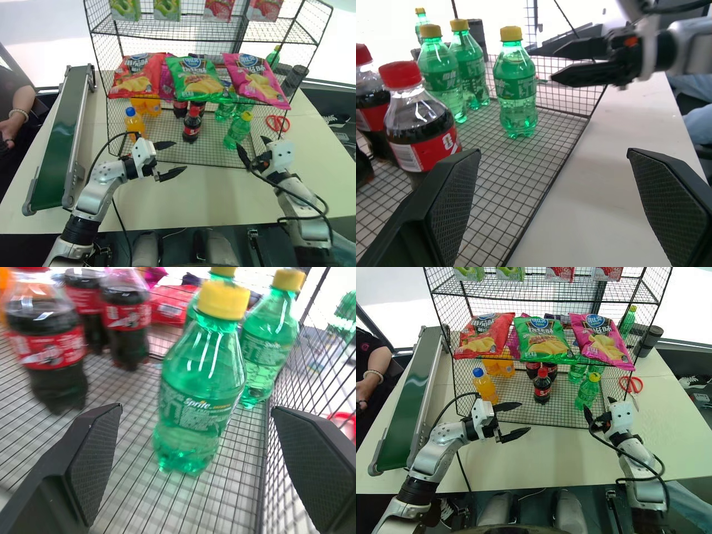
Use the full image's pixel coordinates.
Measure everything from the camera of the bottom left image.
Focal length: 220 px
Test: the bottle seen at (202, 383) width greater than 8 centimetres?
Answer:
no
